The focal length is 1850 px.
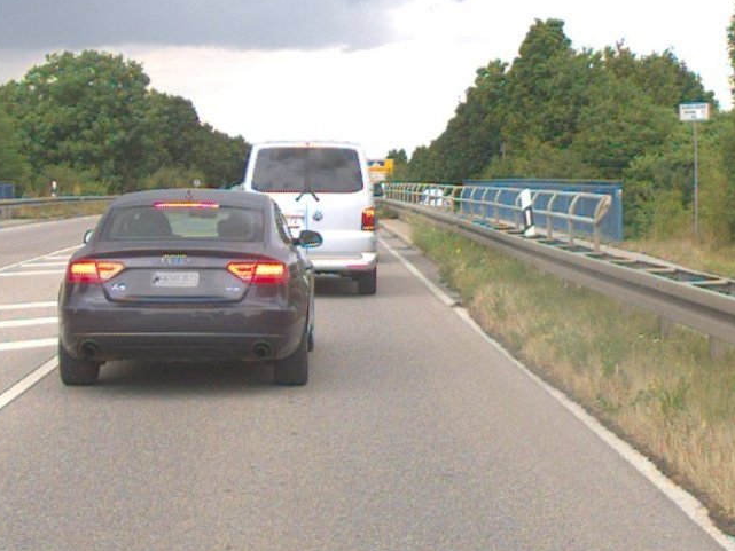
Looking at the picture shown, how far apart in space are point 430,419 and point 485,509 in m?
2.99

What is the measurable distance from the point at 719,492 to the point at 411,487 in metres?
1.49

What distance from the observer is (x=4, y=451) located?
1039cm

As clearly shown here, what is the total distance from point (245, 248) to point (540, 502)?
4717 millimetres

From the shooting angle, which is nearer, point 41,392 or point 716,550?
point 716,550

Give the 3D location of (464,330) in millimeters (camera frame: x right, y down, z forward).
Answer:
(983, 526, 18622)

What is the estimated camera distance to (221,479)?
9474mm

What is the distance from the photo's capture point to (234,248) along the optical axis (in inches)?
506

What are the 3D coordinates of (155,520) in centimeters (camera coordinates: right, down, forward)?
(-95, 104, 837)

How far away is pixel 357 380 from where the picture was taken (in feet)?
46.1

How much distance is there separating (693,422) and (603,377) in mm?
2453

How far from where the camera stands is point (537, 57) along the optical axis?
243 feet

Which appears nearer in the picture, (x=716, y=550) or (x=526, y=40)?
(x=716, y=550)

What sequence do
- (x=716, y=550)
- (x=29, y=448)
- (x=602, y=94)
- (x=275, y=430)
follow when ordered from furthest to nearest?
(x=602, y=94), (x=275, y=430), (x=29, y=448), (x=716, y=550)

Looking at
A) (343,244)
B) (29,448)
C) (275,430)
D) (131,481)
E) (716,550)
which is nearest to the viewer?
(716,550)

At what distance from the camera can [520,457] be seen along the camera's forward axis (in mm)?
10109

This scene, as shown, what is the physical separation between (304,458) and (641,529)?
2.50m

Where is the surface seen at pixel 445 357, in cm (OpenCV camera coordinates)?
(66, 67, 1581)

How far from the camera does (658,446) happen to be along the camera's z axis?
33.6 feet

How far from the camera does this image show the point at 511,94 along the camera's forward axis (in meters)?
74.5

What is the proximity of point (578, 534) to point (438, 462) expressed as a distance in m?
2.05

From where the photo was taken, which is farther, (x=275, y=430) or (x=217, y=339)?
(x=217, y=339)

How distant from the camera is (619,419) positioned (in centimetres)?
1140
